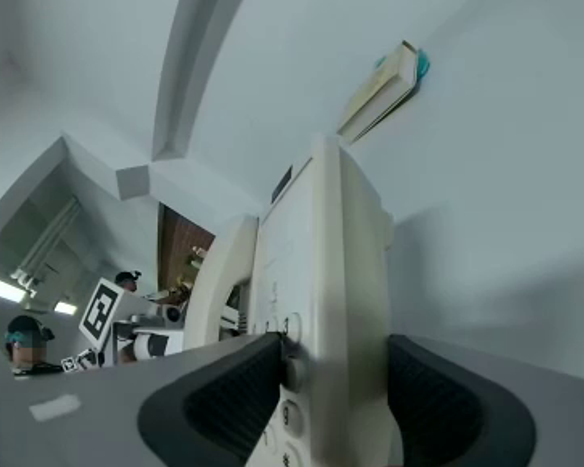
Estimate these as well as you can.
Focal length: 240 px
Can you tell how far the book at (378, 89) is from the camera, in centimeters? Round it.
Answer: about 39 cm
Depth to the telephone at (329, 279), please. Measure in centimeters. Round it.
Answer: about 9 cm
Using depth, how far is the spot at pixel (327, 356) from the book at (378, 89), in centimeters? Round it.
Answer: about 46 cm
Would you say the spot at pixel (422, 153) sits under 12 cm away from the camera? Yes or no?
Answer: no
distance from camera to the spot at pixel (494, 97), in centimeters? Round it.
Answer: about 18 cm
What's the distance from my viewpoint to the spot at pixel (356, 245), in centimeters? Round it.
Answer: about 10 cm
